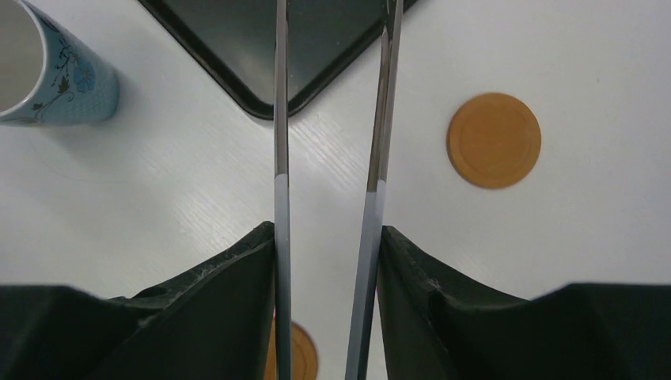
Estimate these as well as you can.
Query: If a marble started at the blue cup and rolled straight toward the right edge of the photo, would it cross the photo's centre line?
Result: Yes.
Query: In the camera view, is neither 'the gripper is left of the blue cup' nor 'the blue cup is right of the gripper' false?
Result: No.
